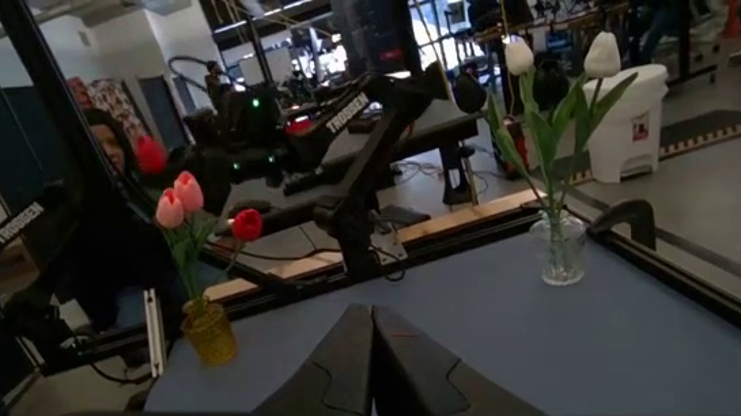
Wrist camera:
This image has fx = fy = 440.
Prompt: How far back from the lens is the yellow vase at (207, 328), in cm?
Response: About 66.8 centimetres.

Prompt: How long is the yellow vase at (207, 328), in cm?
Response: 10.6 centimetres or so.

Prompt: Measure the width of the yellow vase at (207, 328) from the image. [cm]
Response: 6.6 centimetres wide.

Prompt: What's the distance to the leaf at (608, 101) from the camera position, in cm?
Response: It's 46.9 centimetres away.

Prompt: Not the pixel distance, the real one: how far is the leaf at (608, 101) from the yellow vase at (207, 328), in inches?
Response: It's about 23.3 inches.

